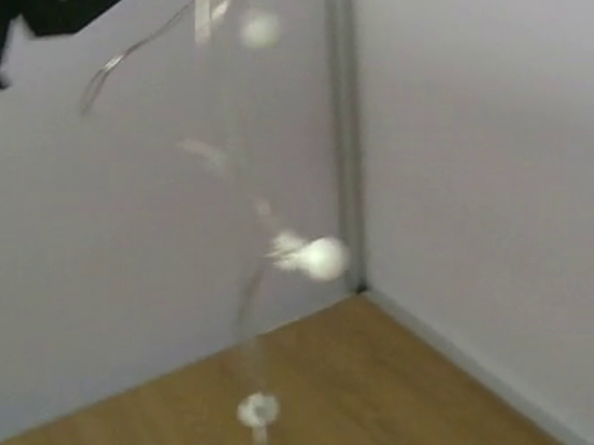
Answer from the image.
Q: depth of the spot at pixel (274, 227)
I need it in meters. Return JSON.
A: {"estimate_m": 0.897}
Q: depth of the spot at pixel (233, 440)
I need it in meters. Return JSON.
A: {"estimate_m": 0.728}
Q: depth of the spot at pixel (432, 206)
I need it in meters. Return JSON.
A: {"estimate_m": 0.811}
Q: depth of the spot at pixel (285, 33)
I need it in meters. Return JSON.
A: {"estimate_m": 0.820}
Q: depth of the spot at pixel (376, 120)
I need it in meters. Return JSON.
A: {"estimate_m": 0.859}
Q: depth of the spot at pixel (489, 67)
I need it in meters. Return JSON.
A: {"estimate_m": 0.661}
